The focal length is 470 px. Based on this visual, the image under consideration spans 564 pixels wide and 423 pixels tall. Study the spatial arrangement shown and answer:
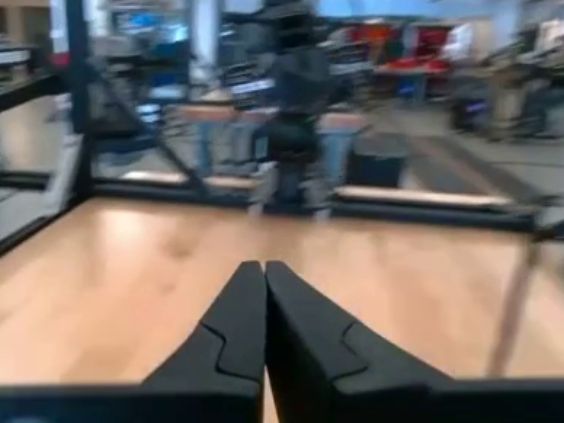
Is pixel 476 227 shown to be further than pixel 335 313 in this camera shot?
Yes

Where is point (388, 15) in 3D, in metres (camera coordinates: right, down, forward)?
(1.101, -2.060, 5.114)

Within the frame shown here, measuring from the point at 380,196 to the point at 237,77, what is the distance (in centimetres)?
38.9

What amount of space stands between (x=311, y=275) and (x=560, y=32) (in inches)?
217.63

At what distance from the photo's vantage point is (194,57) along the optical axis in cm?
237.7

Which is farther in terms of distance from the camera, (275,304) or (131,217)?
(131,217)

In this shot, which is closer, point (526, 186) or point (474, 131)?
point (526, 186)

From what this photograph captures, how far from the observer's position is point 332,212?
79.7cm

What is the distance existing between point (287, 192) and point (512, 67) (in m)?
5.177

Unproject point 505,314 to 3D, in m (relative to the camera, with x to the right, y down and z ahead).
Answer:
(0.232, 0.108, 0.529)

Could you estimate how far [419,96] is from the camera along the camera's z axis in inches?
212.46

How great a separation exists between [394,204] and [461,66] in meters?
4.949

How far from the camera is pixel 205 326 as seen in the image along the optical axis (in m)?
0.072

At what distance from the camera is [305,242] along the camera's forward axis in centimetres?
68.6

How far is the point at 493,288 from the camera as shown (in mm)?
588

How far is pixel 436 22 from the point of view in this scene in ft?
16.822

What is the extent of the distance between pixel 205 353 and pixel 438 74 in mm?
5692

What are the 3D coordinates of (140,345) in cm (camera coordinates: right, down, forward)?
(-12.8, 12.1, 41.5)

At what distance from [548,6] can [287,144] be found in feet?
17.403

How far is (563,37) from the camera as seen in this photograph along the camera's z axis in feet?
16.565

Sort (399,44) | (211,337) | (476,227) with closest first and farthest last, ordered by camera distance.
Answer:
(211,337), (476,227), (399,44)

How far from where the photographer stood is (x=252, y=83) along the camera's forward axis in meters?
0.582

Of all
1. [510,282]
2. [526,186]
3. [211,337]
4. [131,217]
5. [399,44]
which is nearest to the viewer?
[211,337]
